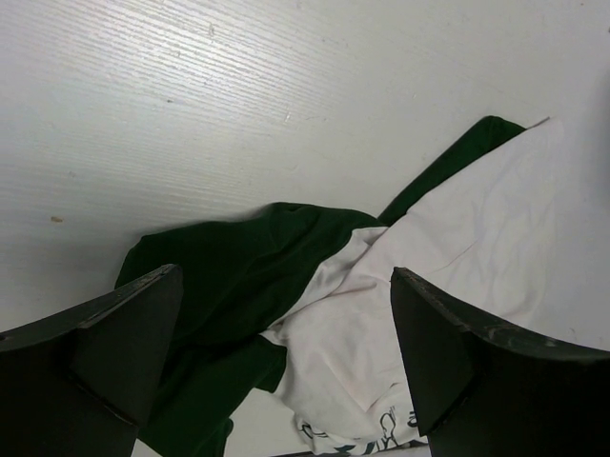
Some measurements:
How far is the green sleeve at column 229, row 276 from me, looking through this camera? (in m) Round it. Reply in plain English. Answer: The green sleeve at column 229, row 276 is at a depth of 0.24 m.
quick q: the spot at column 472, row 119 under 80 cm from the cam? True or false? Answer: true
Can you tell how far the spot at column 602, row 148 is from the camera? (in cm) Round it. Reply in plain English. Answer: The spot at column 602, row 148 has a depth from the camera of 43 cm.
